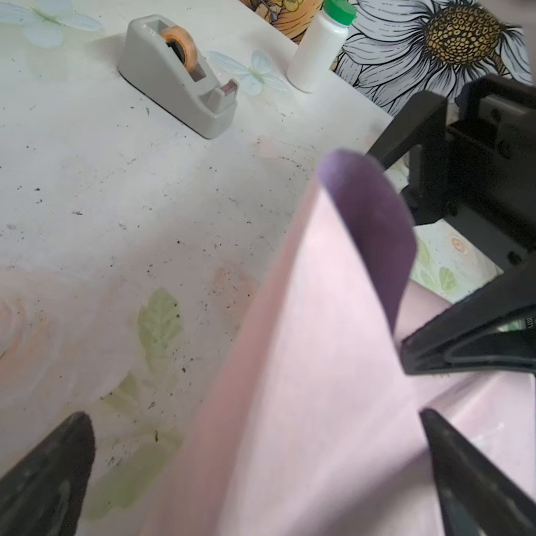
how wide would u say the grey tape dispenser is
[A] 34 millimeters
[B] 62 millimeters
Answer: B
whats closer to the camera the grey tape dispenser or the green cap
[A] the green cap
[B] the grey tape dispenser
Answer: B
